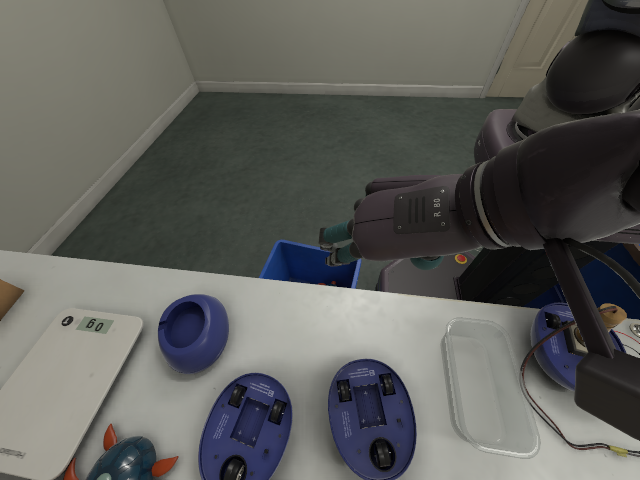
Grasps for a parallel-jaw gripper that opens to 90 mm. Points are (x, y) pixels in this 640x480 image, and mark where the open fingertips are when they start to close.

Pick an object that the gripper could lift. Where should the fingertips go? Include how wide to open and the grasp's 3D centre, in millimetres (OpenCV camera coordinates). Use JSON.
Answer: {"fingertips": [[437, 382], [460, 384]], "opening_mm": 31, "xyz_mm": [185, 206, 368]}

